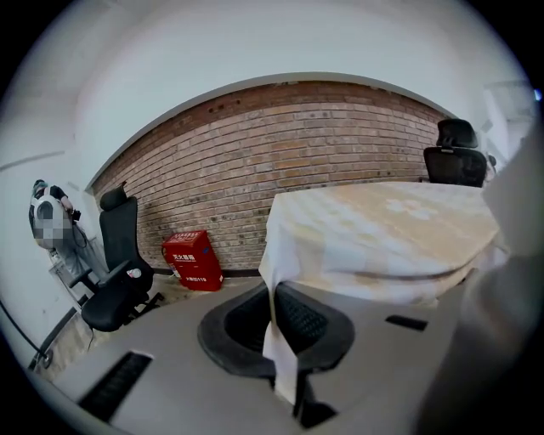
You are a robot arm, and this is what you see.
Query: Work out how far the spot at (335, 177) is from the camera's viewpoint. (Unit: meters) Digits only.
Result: 0.821
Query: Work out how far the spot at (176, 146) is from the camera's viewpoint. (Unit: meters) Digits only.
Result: 0.776
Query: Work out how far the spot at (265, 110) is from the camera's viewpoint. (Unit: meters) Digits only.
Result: 0.686
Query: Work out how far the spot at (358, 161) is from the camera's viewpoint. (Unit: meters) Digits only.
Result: 0.768
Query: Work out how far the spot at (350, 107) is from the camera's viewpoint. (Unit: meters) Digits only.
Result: 0.634
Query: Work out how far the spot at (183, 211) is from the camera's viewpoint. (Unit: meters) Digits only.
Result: 0.968
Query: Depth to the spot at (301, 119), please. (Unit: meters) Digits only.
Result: 0.697
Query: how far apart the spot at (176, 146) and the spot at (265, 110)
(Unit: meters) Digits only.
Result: 0.707
